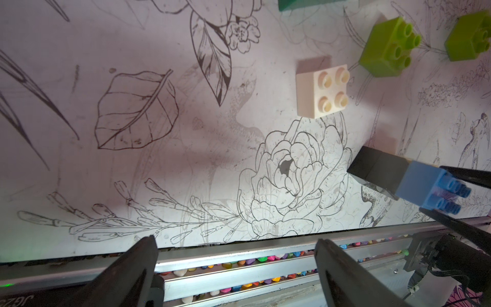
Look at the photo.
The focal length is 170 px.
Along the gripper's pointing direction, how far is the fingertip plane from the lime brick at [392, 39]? The lime brick at [392, 39] is 9.8 centimeters ahead.
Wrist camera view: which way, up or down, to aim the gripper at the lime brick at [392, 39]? Direction: up.
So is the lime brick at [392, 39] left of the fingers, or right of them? Right!
